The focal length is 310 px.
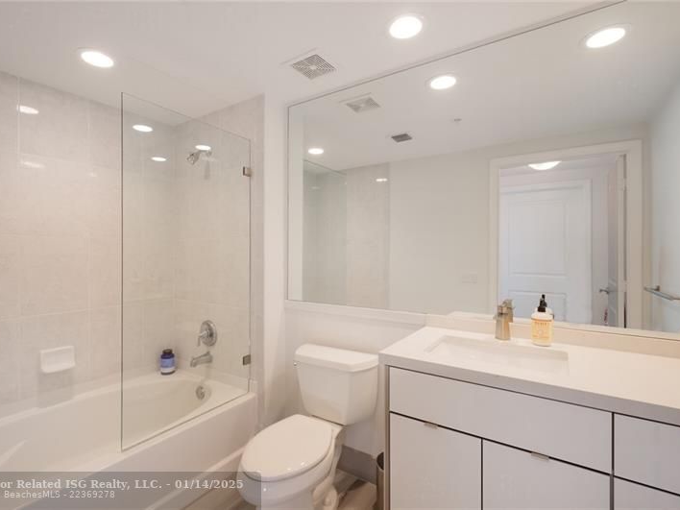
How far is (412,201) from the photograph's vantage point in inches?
72.0

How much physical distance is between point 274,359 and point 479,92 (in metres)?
1.92

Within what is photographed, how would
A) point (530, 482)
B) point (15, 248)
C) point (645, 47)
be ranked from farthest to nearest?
point (15, 248), point (645, 47), point (530, 482)

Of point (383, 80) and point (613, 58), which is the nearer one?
point (613, 58)

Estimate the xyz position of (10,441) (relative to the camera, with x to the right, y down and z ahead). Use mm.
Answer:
(-1714, 967, 1541)

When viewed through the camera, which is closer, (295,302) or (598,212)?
(598,212)

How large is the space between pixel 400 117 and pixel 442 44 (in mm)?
403

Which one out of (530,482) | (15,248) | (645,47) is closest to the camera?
(530,482)

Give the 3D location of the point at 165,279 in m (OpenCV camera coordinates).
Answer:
(-1.18, 0.17, 2.07)

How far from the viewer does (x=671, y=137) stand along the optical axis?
1259mm

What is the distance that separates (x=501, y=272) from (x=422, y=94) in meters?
1.03

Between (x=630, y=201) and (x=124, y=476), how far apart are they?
2436 mm

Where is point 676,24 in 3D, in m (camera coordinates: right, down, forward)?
(1.24, -0.85, 1.23)

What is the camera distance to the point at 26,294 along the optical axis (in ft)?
5.46

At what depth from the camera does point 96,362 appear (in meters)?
1.95

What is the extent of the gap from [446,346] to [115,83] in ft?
7.53

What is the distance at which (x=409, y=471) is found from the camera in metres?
1.19

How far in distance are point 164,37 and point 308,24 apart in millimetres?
694

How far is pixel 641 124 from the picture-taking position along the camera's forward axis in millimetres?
1303

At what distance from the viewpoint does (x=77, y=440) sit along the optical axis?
1749 mm

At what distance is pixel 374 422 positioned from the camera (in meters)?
1.79

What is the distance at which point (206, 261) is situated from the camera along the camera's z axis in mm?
2011

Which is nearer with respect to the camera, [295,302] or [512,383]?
[512,383]
